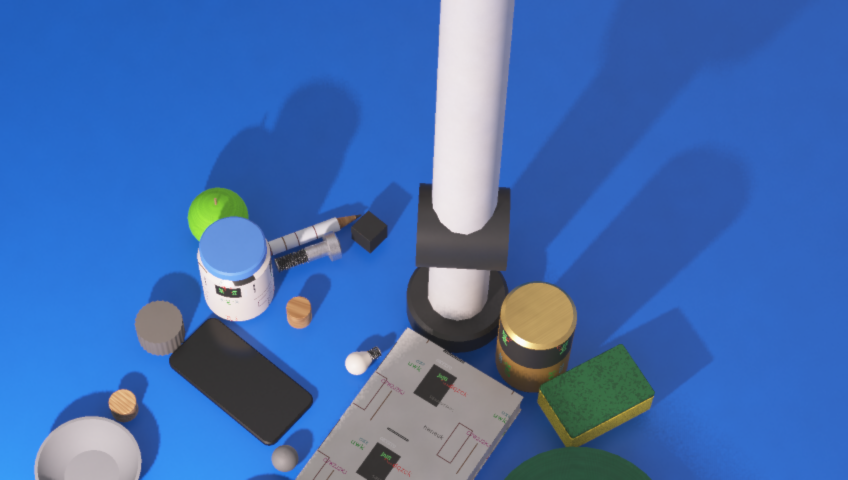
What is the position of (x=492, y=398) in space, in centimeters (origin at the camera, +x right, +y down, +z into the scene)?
(6.8, 15.7, 184.3)

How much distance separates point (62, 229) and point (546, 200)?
51.2 cm

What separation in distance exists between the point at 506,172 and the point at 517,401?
283 millimetres

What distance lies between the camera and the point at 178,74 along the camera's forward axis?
6.747 ft

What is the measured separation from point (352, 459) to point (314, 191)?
1.059ft

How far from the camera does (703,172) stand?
200.8 cm

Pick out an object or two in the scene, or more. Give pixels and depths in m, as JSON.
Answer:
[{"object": "cylinder", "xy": [299, 312], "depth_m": 1.893}, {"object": "ball", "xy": [284, 458], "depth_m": 1.816}]

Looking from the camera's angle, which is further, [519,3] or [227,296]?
[519,3]

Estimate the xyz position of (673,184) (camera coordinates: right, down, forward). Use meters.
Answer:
(0.268, -0.060, 2.000)

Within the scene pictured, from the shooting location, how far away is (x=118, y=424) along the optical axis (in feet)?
5.983

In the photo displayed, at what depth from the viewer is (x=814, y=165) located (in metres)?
2.015

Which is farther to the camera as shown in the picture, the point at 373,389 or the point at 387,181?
the point at 387,181

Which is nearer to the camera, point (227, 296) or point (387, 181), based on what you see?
point (227, 296)

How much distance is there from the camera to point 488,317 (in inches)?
74.09

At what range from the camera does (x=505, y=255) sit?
1741mm

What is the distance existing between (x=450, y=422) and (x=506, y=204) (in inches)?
9.30

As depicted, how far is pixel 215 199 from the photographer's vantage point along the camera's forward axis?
1903 mm

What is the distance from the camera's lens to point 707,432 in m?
1.864
